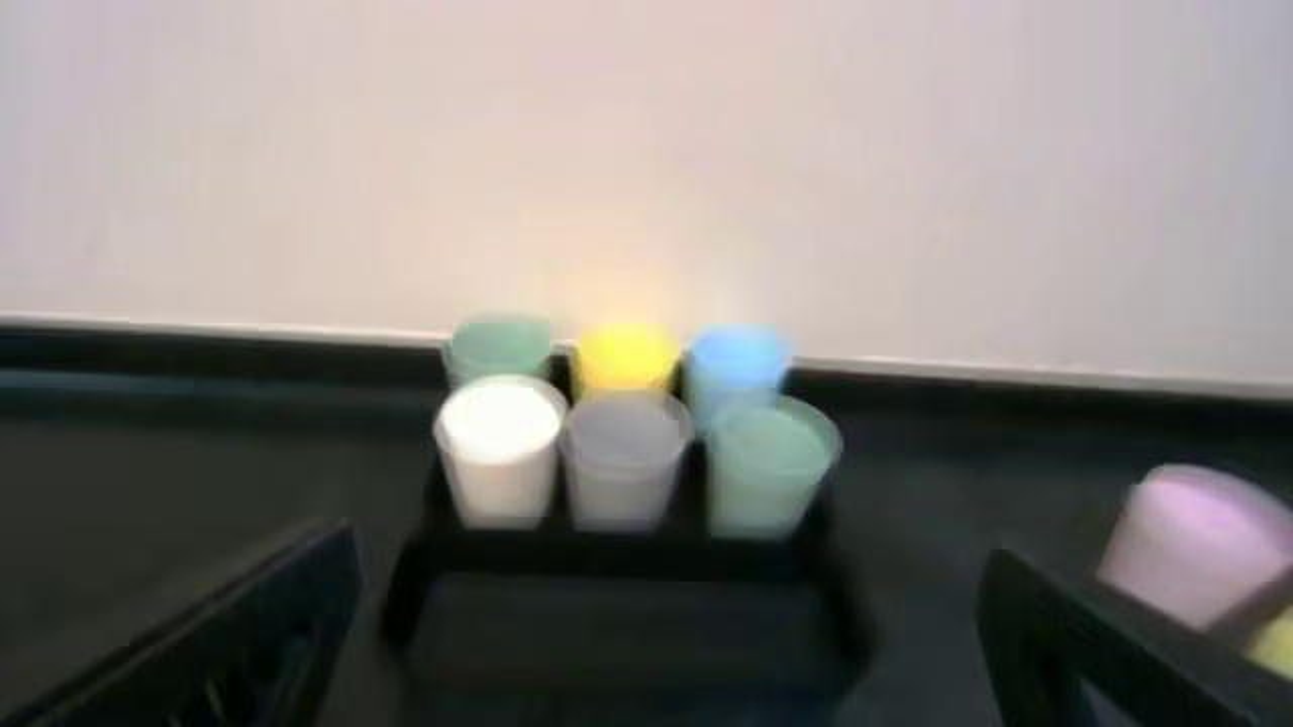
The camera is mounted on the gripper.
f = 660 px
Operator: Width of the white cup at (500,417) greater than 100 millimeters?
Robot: no
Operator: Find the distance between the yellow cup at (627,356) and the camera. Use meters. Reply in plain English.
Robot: Along the camera's viewing axis, the yellow cup at (627,356) is 0.512 meters out.
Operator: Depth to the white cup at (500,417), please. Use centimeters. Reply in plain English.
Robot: The white cup at (500,417) sits 43.1 centimeters from the camera.
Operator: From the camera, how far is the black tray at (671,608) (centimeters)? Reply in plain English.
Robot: Seen from the camera, the black tray at (671,608) lies at a depth of 41.8 centimeters.
